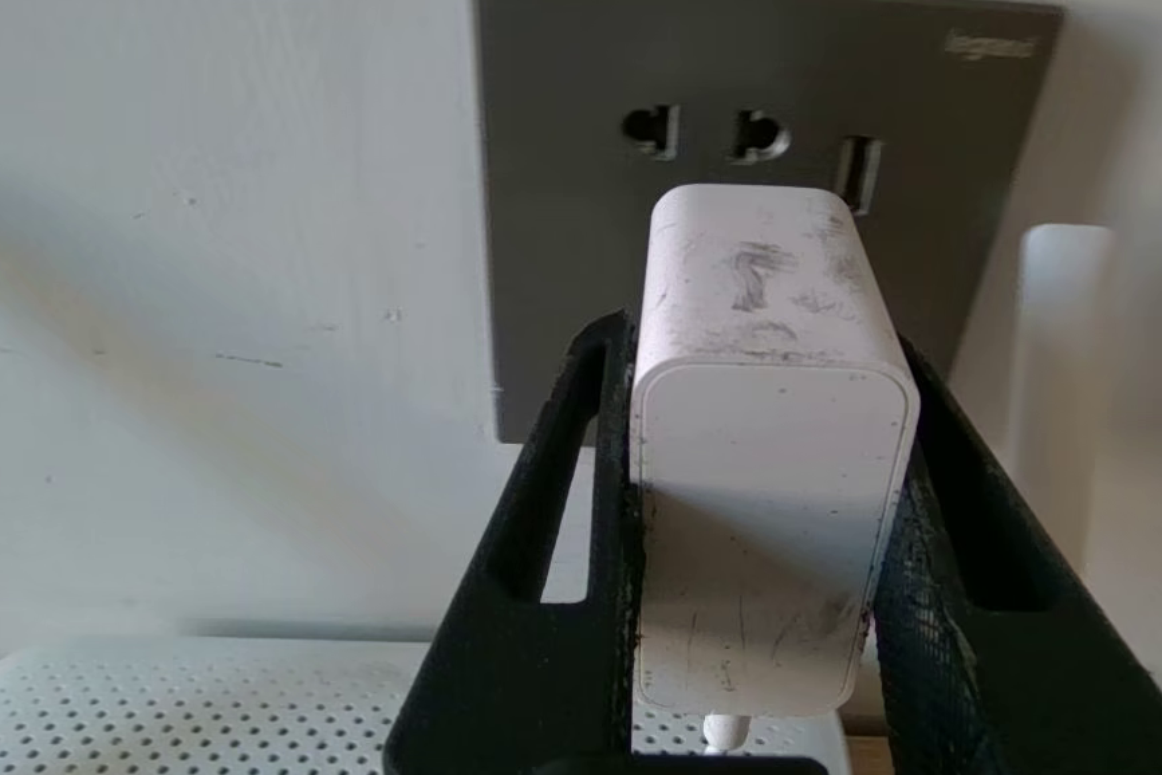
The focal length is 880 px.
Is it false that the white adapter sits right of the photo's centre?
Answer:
no
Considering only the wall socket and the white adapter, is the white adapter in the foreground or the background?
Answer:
the foreground
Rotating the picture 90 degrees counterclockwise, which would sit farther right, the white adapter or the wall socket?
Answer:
the white adapter
